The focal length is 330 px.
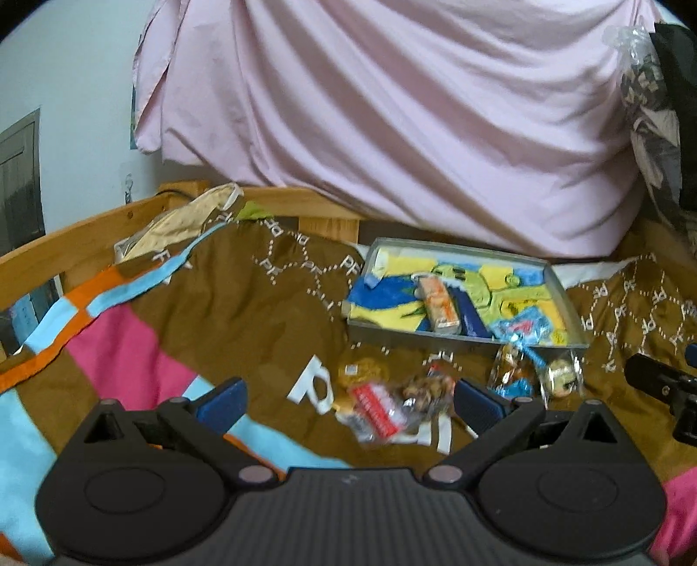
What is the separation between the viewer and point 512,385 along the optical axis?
344mm

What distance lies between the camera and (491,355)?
1.303ft

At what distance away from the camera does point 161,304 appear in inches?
11.18

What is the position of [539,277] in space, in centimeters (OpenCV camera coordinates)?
(36.7, -4.8, 55.1)

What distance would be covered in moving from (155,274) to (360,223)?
1.347ft

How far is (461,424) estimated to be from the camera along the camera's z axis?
1.006ft

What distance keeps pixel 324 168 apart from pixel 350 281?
0.227 m

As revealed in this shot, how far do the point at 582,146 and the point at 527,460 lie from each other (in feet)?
2.438

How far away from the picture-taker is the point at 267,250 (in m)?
0.466

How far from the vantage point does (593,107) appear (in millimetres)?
486

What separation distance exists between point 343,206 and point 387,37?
350 millimetres

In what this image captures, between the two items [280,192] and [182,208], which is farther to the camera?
[280,192]

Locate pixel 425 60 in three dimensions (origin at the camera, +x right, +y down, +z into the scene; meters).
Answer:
(0.138, -0.449, 0.464)

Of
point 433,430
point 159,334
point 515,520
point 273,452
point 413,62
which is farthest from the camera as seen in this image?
point 413,62

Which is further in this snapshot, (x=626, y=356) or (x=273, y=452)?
(x=626, y=356)

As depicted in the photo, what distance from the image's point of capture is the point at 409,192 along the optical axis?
55.3 centimetres

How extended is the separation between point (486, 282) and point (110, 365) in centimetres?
56.3

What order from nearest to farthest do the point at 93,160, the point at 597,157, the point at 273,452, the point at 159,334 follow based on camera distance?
1. the point at 273,452
2. the point at 159,334
3. the point at 597,157
4. the point at 93,160

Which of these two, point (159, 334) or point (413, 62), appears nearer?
point (159, 334)

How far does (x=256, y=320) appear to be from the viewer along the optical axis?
353mm

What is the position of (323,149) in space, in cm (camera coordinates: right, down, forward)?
(-5.3, -28.3, 54.7)

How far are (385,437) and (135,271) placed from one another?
11.87 inches

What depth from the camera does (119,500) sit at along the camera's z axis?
1.60 inches
